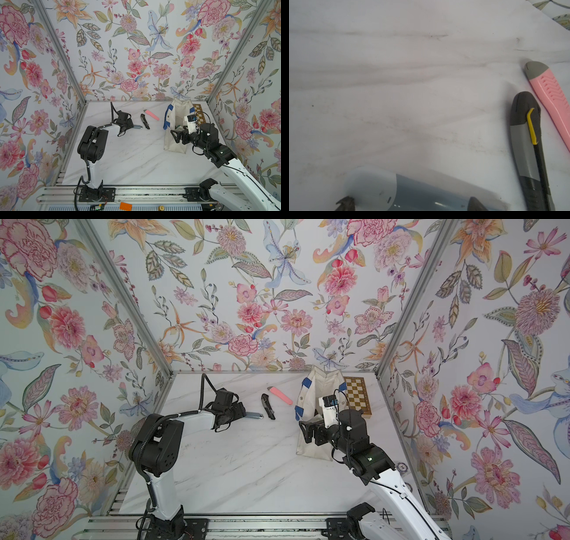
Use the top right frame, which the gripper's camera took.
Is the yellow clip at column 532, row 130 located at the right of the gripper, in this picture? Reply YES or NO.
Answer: YES
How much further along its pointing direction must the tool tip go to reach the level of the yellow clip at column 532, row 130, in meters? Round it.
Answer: 0.07
